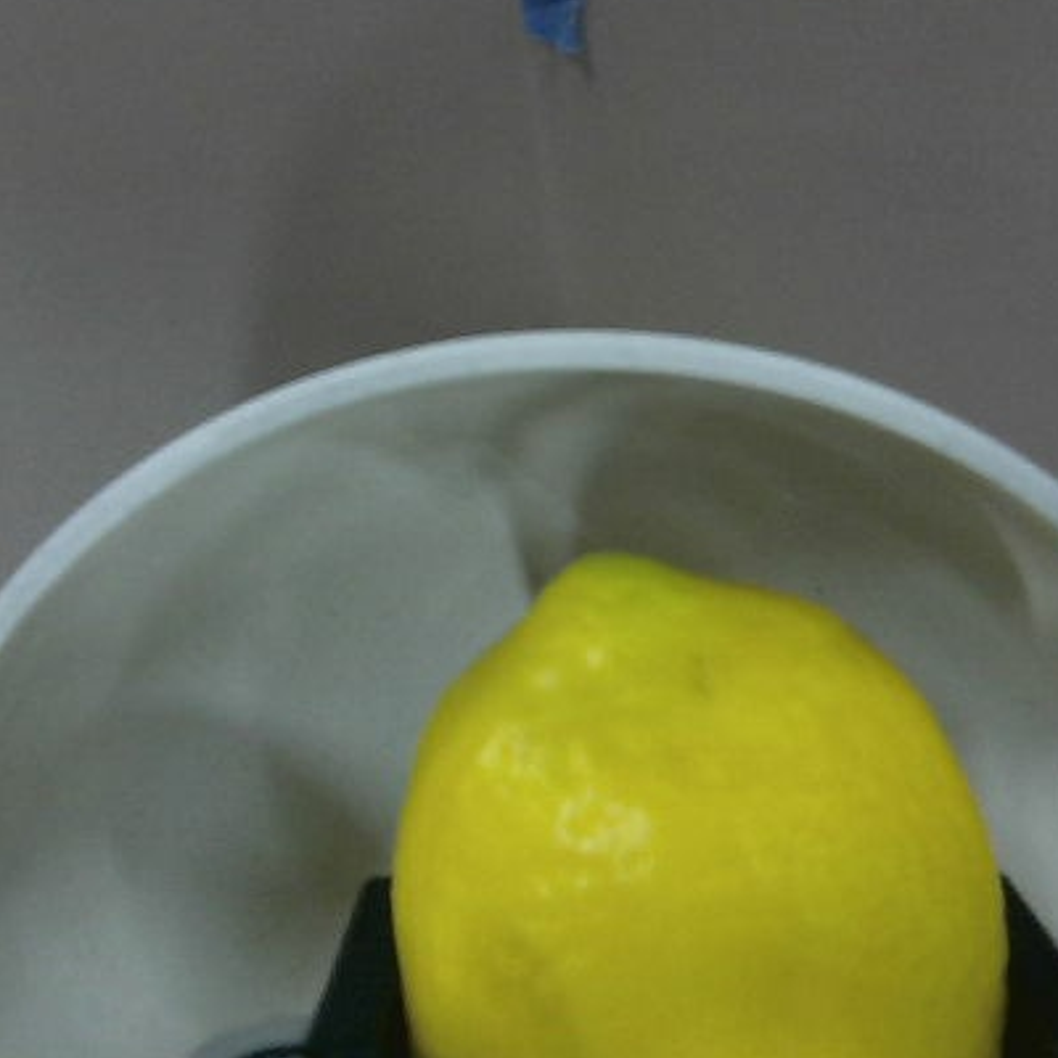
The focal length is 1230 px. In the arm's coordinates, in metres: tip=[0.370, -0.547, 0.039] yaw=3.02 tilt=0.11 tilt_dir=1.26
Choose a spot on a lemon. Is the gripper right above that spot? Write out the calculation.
Lemon: pixel (702, 858)
Spot straight below the gripper: (669, 777)
Error right in the picture ≈ 0.001 m
Error up in the picture ≈ 0.028 m (as if seen from straight overhead; perspective puts the point's pixel below the landing spot)
Picture right, in the arm's axes = (cos(yaw), sin(yaw)) = (cos(3.02), sin(3.02)) = (-0.993, 0.121)
Picture up, in the arm's axes = (-sin(yaw), cos(yaw)) = (-0.121, -0.993)
Move = error right × picture right + error up × picture up = 0.001 × (-0.993, 0.121) + 0.028 × (-0.121, -0.993) = (-0.004, -0.028) m
New position = tip + move = (0.370, -0.547) + (-0.004, -0.028) = (0.366, -0.575) m
Length of the move = √((-0.004)² + (-0.028)²) = 0.028 m
Lined up (within 0.02 m)? 0.028 ≥ 0.02, so no
